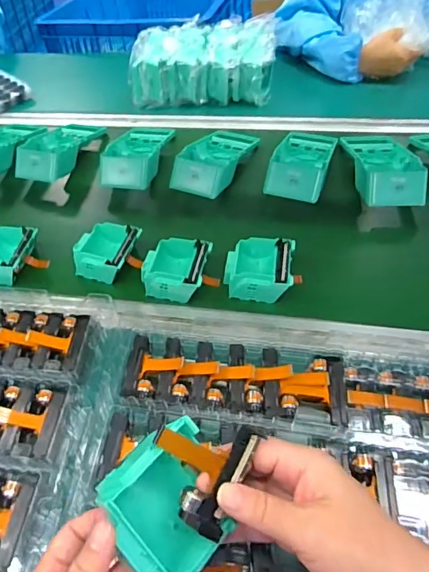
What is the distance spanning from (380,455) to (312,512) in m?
0.15

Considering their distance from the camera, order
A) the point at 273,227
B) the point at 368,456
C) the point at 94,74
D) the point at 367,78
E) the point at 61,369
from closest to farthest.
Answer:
the point at 368,456, the point at 61,369, the point at 273,227, the point at 367,78, the point at 94,74

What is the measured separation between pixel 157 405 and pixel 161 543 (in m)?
0.14

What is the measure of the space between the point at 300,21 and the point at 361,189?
527 millimetres

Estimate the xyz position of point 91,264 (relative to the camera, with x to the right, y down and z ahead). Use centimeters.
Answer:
(-15.7, -2.7, 53.6)

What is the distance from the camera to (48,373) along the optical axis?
16.69 inches

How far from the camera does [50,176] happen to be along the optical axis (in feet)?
2.21

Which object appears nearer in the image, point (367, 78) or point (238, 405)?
point (238, 405)

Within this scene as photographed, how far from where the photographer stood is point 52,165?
2.195 ft

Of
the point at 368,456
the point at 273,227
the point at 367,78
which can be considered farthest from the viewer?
the point at 367,78

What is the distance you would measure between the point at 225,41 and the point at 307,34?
0.669ft

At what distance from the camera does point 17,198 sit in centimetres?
69.7

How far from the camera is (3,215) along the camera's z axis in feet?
2.18

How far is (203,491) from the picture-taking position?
0.892 ft

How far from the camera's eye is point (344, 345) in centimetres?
44.6

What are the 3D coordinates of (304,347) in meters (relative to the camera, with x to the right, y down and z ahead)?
(0.089, 0.061, 0.445)

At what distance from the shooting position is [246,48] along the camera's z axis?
0.83 m

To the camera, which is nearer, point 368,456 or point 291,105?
point 368,456

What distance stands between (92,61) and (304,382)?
108.3 cm

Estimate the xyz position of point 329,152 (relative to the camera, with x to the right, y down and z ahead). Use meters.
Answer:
(0.182, -0.214, 0.699)

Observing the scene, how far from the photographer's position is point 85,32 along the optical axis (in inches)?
43.18

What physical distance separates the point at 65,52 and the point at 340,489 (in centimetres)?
124.1

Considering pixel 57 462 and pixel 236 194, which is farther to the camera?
pixel 236 194
